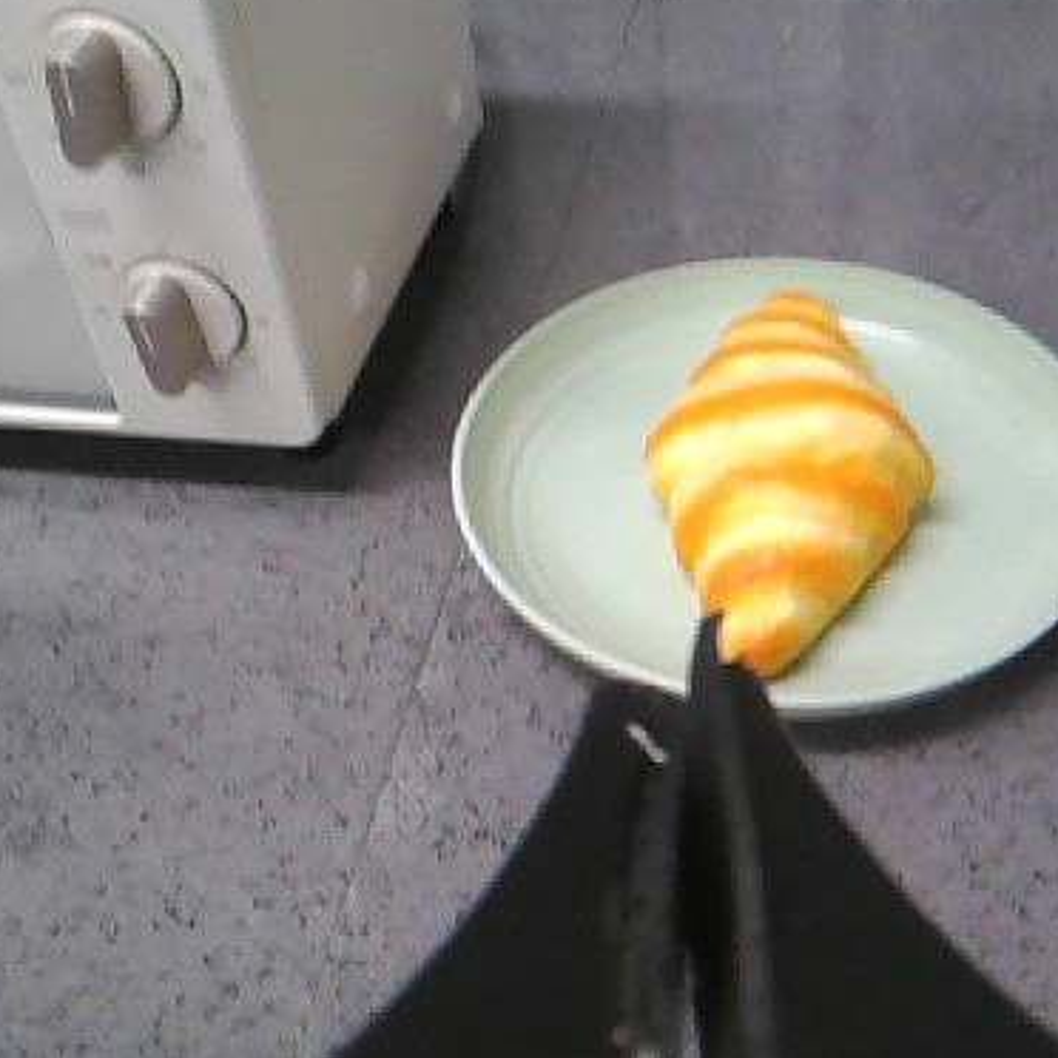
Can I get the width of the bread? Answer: ~3.0 inches
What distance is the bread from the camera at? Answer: ~15.2 inches
